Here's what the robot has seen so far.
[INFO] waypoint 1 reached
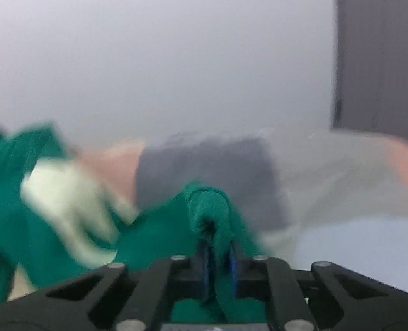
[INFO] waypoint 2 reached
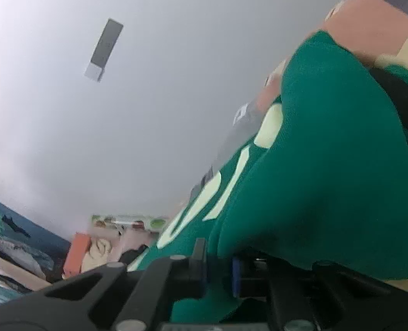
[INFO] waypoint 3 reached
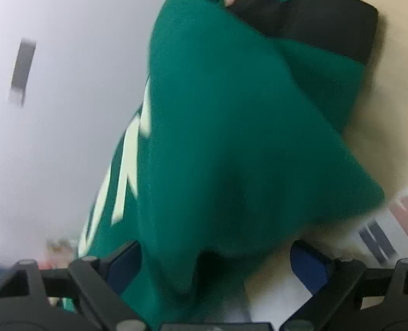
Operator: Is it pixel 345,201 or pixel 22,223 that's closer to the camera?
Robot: pixel 345,201
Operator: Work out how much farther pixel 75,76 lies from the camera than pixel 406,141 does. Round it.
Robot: around 118 cm
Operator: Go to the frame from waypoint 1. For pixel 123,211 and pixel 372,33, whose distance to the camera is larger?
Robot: pixel 372,33
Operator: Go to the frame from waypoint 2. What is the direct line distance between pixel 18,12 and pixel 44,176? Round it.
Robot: around 109 cm
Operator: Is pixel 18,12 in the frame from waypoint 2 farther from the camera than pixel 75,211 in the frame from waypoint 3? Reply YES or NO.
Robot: NO
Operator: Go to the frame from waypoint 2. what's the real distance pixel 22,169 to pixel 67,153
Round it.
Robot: around 43 cm
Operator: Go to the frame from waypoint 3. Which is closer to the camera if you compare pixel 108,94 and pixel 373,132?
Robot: pixel 373,132
